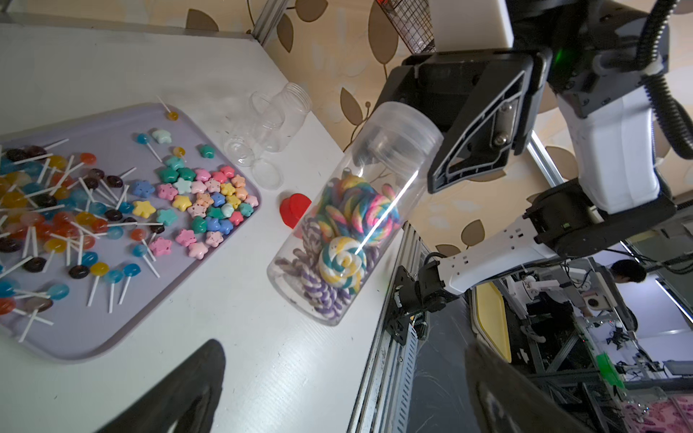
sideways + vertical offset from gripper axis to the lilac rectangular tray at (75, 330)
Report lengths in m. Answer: Shift 0.263 meters to the left and 0.111 meters down.
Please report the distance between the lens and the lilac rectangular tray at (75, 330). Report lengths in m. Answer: Somewhere near 0.235 meters.
